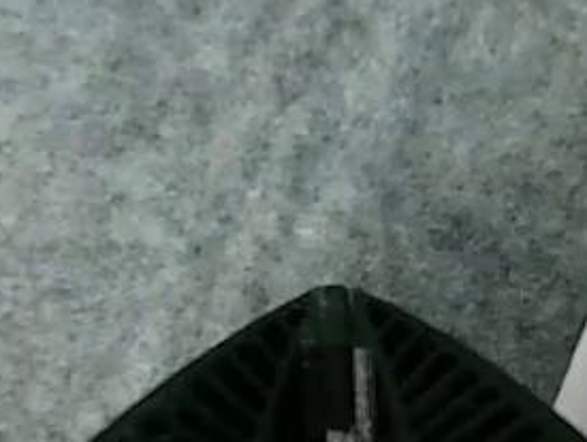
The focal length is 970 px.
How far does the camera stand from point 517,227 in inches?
5.03

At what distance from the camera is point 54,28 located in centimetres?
12.5

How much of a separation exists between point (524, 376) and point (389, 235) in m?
0.028

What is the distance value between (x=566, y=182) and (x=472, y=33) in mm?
24

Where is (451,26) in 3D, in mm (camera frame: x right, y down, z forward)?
(20, -24, 120)

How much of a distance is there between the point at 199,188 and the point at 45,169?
0.067 feet

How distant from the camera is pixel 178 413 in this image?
105 millimetres

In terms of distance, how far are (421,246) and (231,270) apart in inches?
1.02

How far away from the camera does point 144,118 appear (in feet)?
0.421

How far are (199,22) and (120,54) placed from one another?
0.44 inches

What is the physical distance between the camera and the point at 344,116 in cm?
12.5

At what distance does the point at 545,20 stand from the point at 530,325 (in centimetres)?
4.2

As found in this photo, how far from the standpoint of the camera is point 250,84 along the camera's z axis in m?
0.125

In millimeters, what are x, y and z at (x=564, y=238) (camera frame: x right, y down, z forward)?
(36, 2, 128)

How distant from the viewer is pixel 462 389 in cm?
10.7

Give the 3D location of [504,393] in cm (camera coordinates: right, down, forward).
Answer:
(2.3, 1.9, 10.5)

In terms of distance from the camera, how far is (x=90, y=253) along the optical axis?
0.135 metres

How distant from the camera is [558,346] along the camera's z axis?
0.436 feet

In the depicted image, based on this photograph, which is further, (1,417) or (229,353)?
(1,417)

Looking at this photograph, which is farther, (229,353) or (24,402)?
(24,402)
